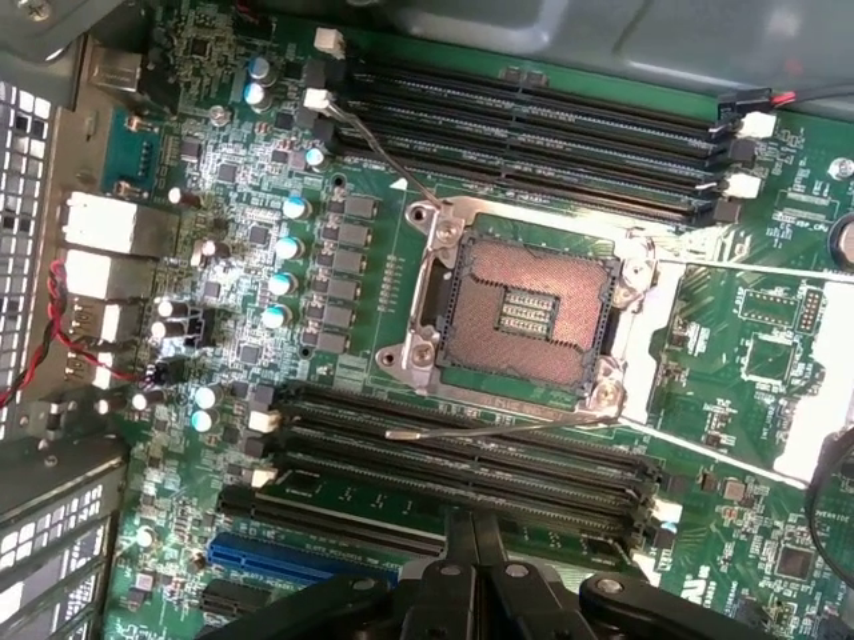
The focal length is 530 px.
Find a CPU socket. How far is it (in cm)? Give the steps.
Pixel: (553, 319)
Endpoints: (416, 287), (650, 338)
Size in the image = sqrt((650 - 416)^2 + (338 - 287)^2) = 239 px
True size ≈ 8.7 cm
Distance = focal length * true size / size in the image = 530 * 8.7 / 239 = 19.3 cm
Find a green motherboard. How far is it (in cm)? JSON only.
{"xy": [751, 343], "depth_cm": 19.5}
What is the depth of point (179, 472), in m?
0.211
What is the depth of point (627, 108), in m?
0.189
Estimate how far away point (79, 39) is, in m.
0.167
